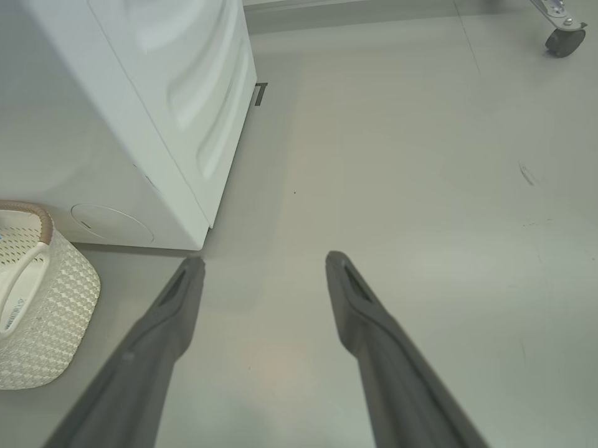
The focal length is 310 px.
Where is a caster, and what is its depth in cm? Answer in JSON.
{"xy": [564, 41], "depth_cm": 55.6}
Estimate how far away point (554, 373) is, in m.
0.317
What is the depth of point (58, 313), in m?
0.374
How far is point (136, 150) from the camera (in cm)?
29.6
